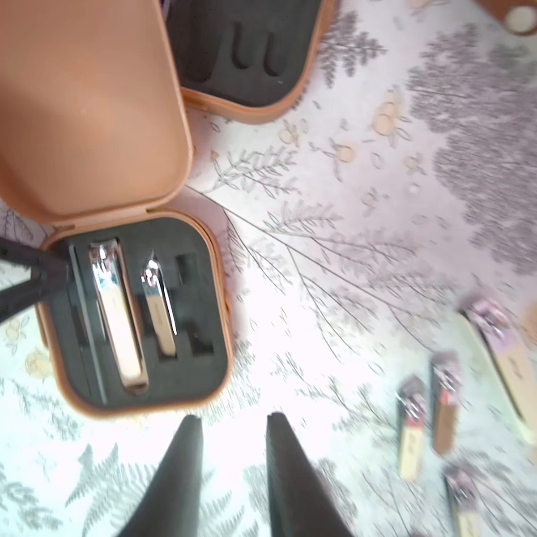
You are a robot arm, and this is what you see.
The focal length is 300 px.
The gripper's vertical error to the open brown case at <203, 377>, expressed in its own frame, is 5 centimetres down.
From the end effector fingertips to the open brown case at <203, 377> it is 8 centimetres.
